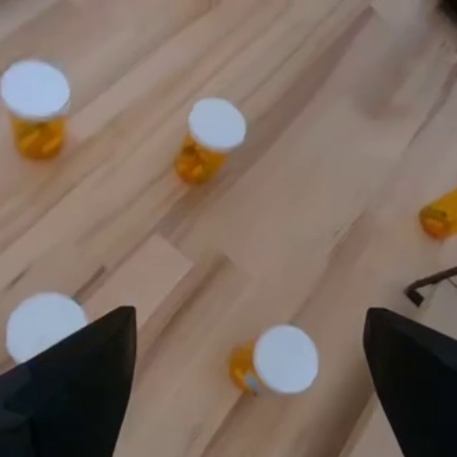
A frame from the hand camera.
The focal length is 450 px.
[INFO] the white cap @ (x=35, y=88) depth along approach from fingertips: 23.2 centimeters
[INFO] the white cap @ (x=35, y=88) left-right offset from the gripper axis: 13.7 centimeters left
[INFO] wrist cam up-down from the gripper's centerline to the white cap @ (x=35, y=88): 5.8 centimeters up
